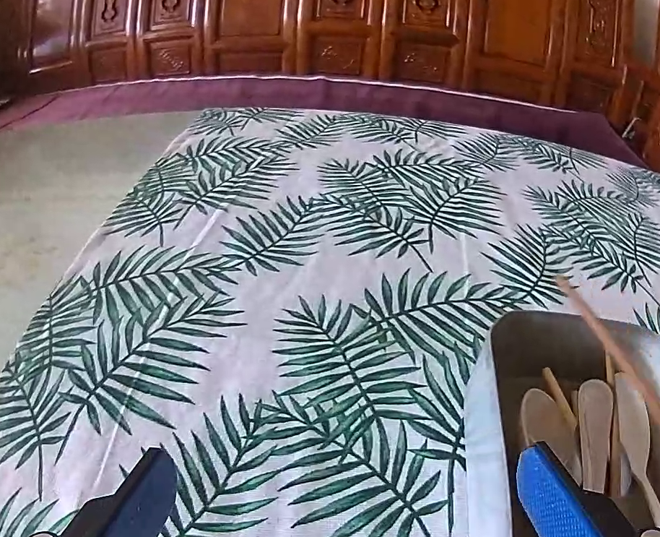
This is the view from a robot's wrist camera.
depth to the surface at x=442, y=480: 19.3 centimeters
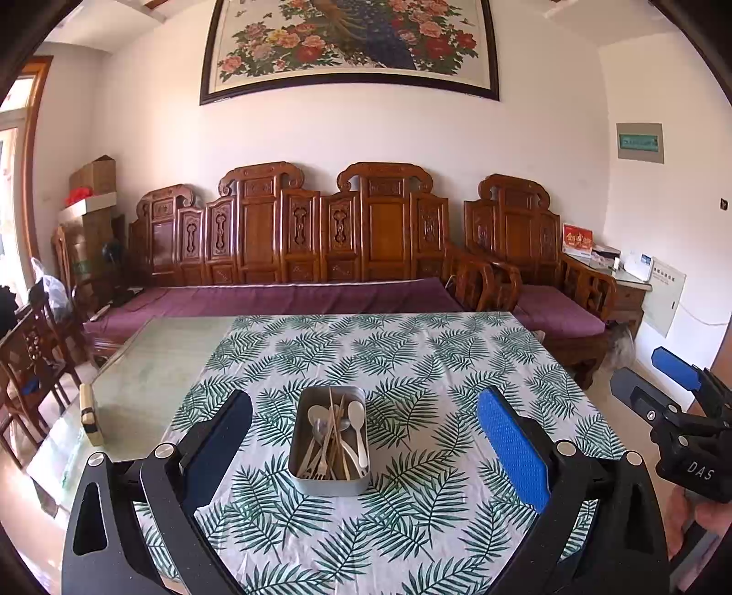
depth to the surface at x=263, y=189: 138.5 centimeters
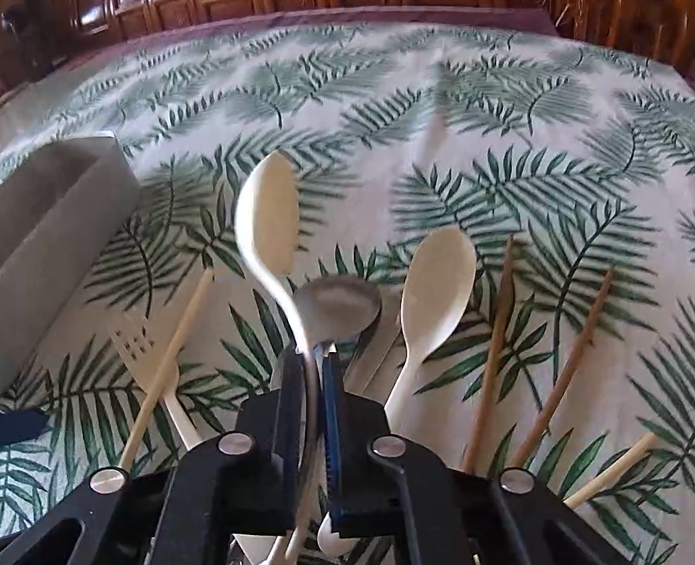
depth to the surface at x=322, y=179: 27.1 centimeters
